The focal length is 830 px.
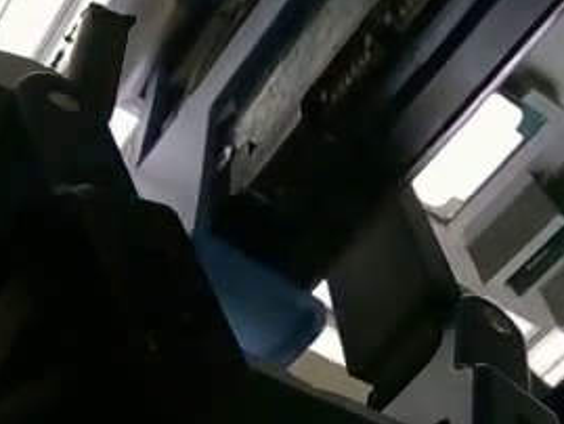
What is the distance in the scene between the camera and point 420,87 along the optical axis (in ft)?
0.331

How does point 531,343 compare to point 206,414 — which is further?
point 531,343

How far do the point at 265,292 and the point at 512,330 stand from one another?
37 mm

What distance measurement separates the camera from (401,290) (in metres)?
0.126

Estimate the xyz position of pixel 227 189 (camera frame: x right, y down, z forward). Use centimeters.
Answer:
(-0.8, -0.3, 11.3)

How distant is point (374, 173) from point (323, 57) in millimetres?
16

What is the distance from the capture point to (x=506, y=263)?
0.278 m

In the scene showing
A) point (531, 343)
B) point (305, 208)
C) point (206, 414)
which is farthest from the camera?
point (531, 343)

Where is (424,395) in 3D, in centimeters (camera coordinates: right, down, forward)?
(1.7, 2.3, 10.5)

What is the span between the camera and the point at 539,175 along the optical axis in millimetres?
285

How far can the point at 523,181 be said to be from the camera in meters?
0.284

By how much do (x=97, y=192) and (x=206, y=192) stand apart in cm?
3.0

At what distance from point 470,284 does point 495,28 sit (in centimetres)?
21.0

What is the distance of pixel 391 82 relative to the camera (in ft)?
0.330

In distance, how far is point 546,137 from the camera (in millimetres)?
271

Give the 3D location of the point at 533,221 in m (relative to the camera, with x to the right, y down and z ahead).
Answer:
(0.081, 0.003, 0.276)

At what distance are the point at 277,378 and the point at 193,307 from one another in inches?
0.43

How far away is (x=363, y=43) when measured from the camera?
100 mm

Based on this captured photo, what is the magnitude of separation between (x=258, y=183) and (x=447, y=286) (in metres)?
0.034

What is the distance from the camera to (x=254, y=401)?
75 millimetres

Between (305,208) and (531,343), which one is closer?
(305,208)

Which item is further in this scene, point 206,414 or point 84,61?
point 84,61

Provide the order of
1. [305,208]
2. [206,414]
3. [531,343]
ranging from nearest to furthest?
[206,414], [305,208], [531,343]
